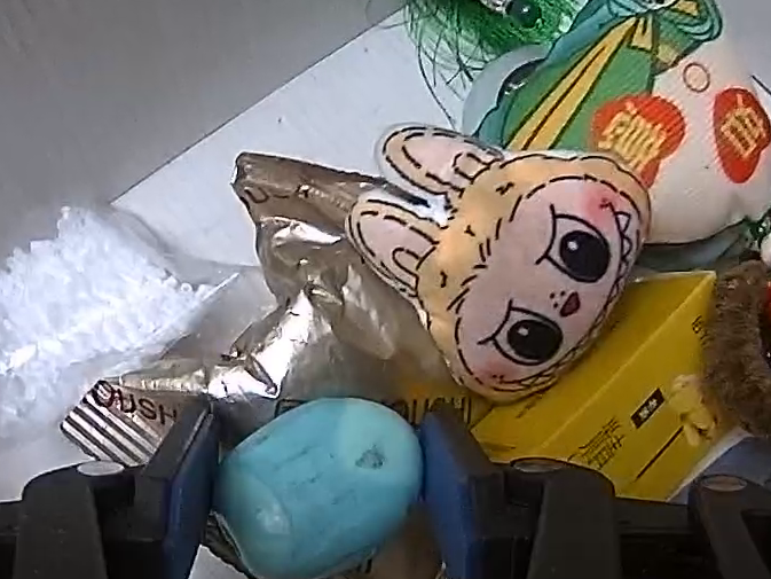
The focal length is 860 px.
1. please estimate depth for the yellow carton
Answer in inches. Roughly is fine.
6
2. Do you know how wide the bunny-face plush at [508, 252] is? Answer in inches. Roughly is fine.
2
